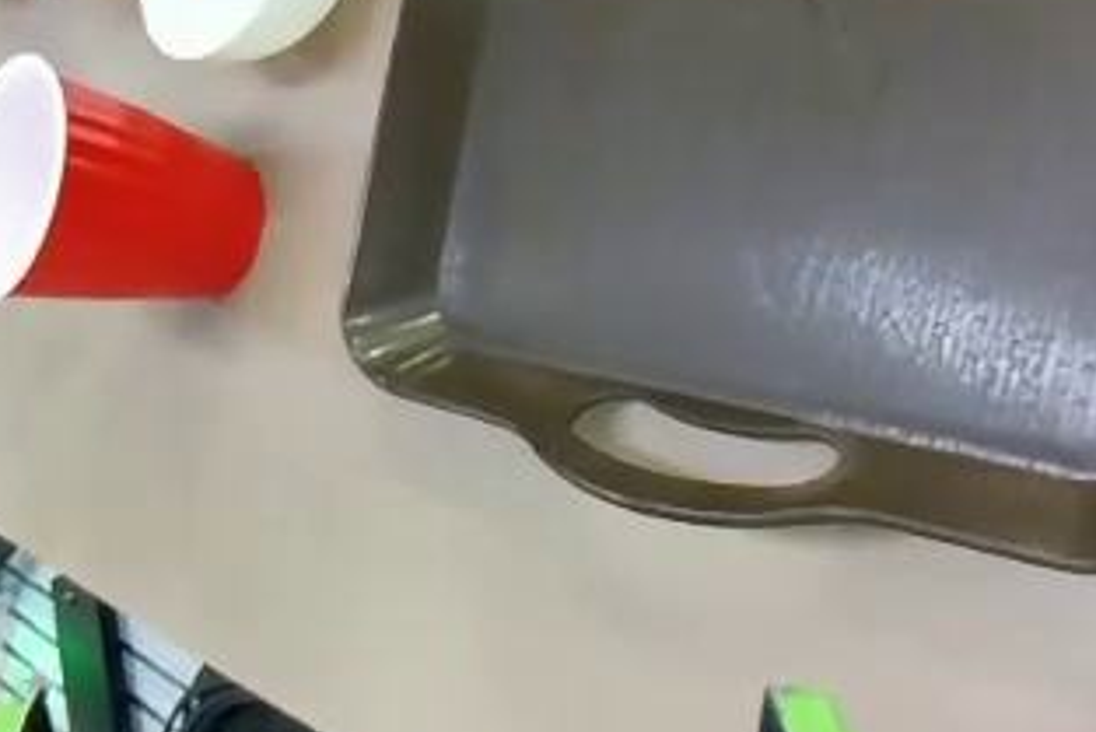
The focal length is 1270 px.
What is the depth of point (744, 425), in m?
0.348
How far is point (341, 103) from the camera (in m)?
0.509
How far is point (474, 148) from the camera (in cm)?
44.0
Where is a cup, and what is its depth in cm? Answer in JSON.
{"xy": [78, 197], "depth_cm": 45.7}
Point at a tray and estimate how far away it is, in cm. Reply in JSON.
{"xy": [817, 113], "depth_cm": 34.1}
